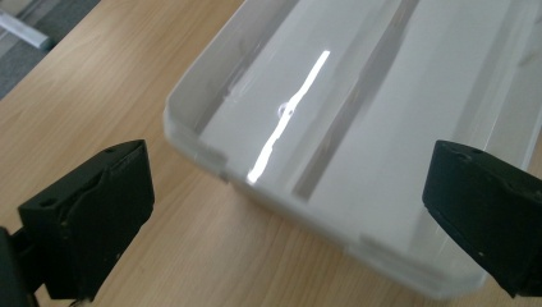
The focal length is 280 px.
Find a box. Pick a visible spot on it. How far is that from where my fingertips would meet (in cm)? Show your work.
Where the fingertips would meet: at (295, 158), depth ≈ 11.2 cm
Box: at (191, 134), depth ≈ 29.8 cm
Forward = object depth - fingertip depth = 29.8 - 11.2 = 18.6 cm
Right of the fingertips ≈ -9.6 cm
Down from the fingertips ≈ -2.2 cm
Total distance = √(forward² + right² + down²) = √(18.6² + (-9.6)² + (-2.2)²) = 21.0 cm
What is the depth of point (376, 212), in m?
0.25
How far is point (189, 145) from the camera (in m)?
0.29
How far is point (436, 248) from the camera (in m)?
0.24
